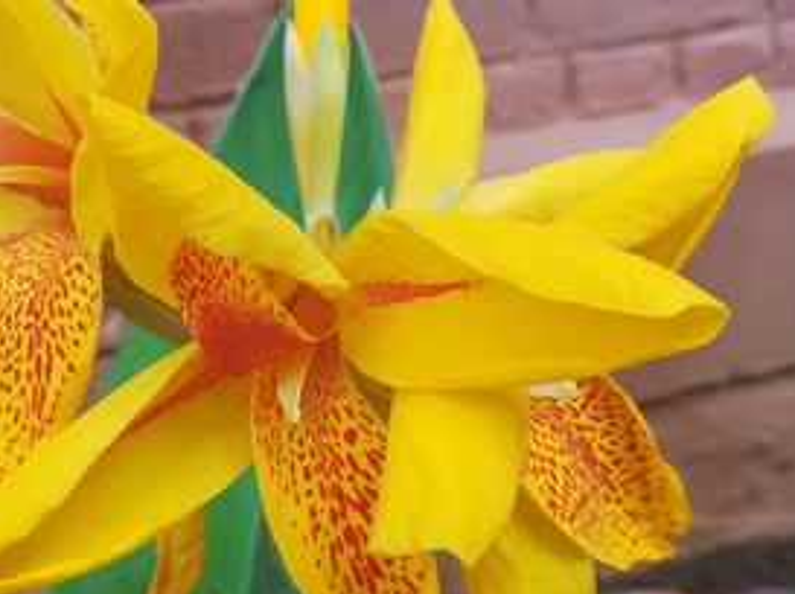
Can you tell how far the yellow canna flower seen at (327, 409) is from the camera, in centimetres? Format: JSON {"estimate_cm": 41}
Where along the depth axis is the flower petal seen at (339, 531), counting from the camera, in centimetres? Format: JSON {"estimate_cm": 40}
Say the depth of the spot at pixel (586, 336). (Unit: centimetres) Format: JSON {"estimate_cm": 38}
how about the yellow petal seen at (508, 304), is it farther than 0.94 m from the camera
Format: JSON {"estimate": false}
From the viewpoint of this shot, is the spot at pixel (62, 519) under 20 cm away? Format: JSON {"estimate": false}
